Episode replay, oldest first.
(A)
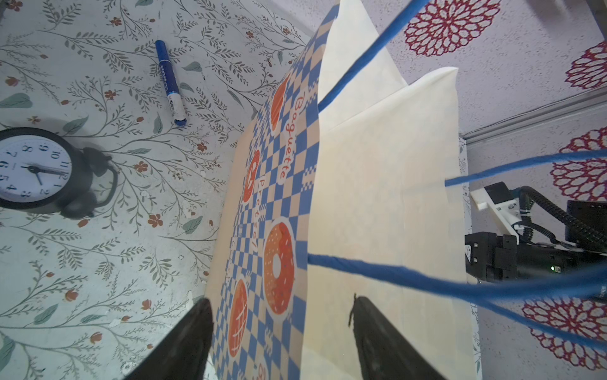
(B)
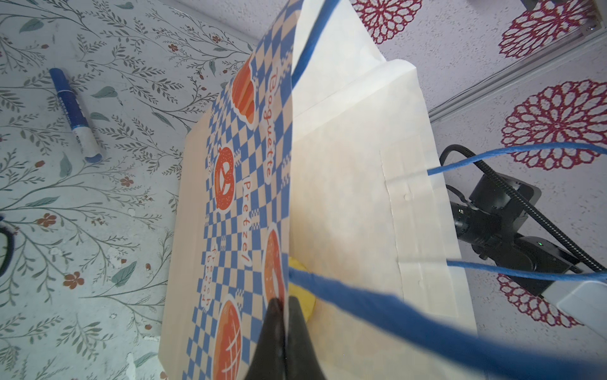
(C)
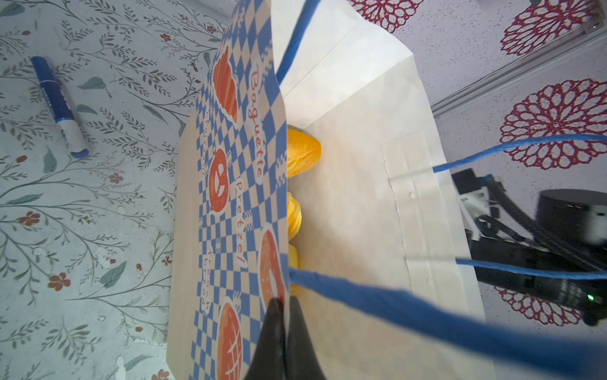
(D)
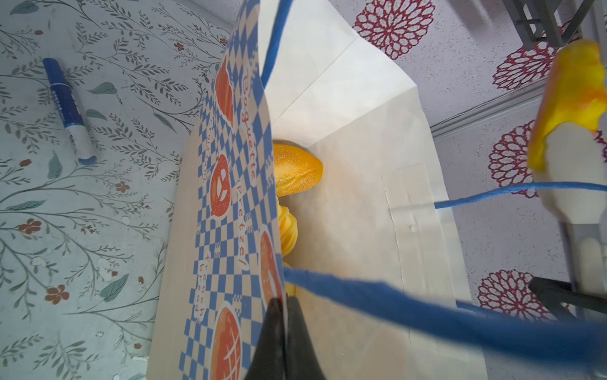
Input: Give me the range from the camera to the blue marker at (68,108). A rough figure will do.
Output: 26cm
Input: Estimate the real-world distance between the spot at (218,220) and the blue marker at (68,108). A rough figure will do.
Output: 27cm
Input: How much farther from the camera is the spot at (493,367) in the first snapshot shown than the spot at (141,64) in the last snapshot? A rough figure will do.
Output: 27cm
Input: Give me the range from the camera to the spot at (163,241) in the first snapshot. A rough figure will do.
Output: 31cm
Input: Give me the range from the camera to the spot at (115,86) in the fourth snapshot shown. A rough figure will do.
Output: 31cm
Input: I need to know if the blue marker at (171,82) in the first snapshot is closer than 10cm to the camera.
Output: no
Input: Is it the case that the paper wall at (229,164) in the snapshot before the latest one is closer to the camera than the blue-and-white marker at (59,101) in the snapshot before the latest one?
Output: yes
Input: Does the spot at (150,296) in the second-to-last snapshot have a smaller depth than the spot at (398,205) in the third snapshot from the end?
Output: no
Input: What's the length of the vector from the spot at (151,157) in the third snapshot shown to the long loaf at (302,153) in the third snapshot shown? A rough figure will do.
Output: 23cm
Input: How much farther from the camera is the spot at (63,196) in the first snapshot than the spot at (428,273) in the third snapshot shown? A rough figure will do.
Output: 4cm
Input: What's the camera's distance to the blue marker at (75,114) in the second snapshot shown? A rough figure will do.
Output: 28cm
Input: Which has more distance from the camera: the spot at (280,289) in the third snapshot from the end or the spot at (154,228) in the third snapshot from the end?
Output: the spot at (154,228) in the third snapshot from the end
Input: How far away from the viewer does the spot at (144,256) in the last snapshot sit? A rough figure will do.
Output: 28cm
